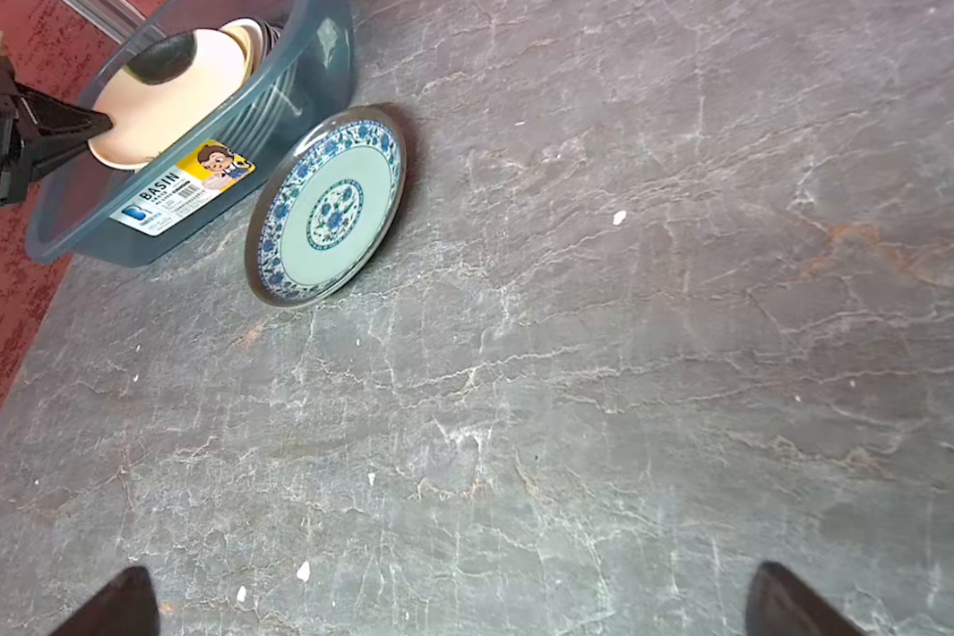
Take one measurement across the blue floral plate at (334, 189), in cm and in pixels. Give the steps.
True size ≈ 15.0 cm
Edges: (258, 295), (396, 123)
Size in the image = √((396 - 258)² + (295 - 123)²) = 221 px
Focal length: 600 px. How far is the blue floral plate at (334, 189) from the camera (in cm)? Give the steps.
Depth = focal length × true size / size in the image = 600 × 15.0 / 221 = 40.7 cm
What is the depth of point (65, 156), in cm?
50.4
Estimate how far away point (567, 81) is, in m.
0.361
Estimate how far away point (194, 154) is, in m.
0.458
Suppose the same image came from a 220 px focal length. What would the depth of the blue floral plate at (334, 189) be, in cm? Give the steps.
Depth = focal length × true size / size in the image = 220 × 15.0 / 221 = 14.9 cm
